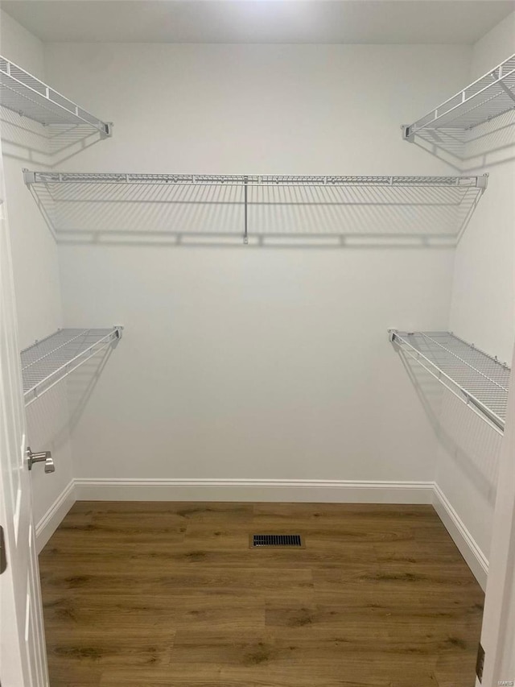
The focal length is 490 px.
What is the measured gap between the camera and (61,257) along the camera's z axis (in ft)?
8.78

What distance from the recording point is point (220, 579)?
91.8 inches

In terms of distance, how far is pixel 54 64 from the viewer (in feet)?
8.07

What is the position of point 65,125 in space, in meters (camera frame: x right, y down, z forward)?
(-0.99, -1.12, 2.53)

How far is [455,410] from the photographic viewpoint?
264 cm

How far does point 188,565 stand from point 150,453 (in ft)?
2.41

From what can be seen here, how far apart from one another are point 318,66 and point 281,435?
198 cm

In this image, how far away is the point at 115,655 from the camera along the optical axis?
193 centimetres

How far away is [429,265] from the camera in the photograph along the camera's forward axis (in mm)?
2678

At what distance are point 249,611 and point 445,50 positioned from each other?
9.21 feet

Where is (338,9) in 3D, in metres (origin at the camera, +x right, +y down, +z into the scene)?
(0.33, -1.38, 2.03)

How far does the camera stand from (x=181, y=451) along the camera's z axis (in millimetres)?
2928

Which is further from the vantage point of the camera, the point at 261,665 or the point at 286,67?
the point at 286,67

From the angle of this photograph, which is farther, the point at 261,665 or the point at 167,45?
the point at 167,45

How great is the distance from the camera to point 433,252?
266 cm

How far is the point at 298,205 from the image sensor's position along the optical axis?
2.62 meters

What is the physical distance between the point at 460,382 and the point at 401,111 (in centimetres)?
143

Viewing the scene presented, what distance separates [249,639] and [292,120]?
2413 mm

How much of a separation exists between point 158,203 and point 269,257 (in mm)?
658

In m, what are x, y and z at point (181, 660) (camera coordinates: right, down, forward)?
(-0.30, 1.23, 1.91)
